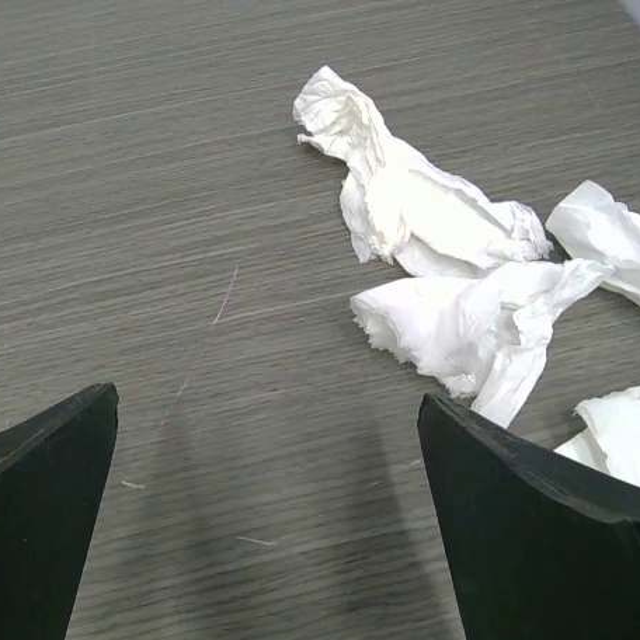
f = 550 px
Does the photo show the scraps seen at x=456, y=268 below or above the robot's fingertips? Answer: The scraps seen at x=456, y=268 appears above the robot's fingertips in the photo.
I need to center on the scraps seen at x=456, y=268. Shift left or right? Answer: Pretty sure it's right.
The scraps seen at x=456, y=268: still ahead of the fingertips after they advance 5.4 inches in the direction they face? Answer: No.
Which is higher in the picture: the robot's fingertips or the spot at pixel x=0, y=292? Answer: In the picture, the spot at pixel x=0, y=292 appears higher than the robot's fingertips.
